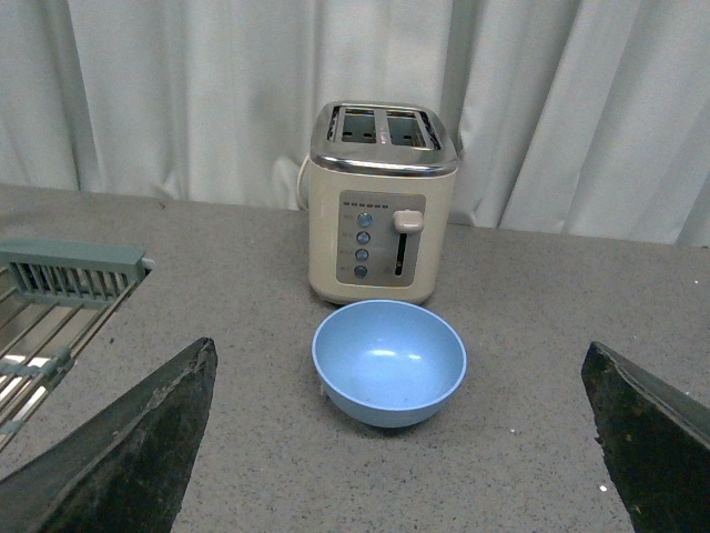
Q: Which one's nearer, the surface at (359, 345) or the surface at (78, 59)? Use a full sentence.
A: For the surface at (359, 345) versus the surface at (78, 59), closer to the camera is the surface at (359, 345).
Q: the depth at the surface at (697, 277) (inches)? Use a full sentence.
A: The camera depth at the surface at (697, 277) is 25.0 in.
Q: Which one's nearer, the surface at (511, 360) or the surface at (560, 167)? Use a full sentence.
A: Weighing the surface at (511, 360) against the surface at (560, 167) for camera distance, the nearer is the surface at (511, 360).
